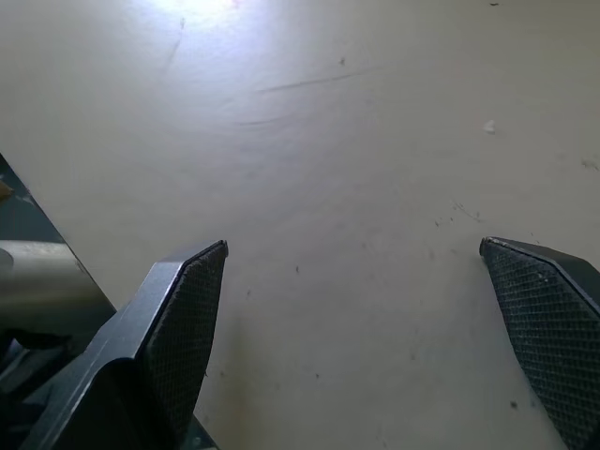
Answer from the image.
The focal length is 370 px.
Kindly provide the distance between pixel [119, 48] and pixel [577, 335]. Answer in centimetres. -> I get 22.9 centimetres.
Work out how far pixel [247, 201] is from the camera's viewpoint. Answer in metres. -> The camera is 0.133 metres from pixel [247, 201].
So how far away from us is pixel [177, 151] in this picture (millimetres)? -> Close to 151 millimetres.
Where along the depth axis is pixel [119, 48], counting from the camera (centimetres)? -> It's about 19.8 centimetres away.
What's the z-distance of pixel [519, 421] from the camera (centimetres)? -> Estimated at 8.4 centimetres.
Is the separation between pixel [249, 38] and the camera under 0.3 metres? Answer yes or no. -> Yes
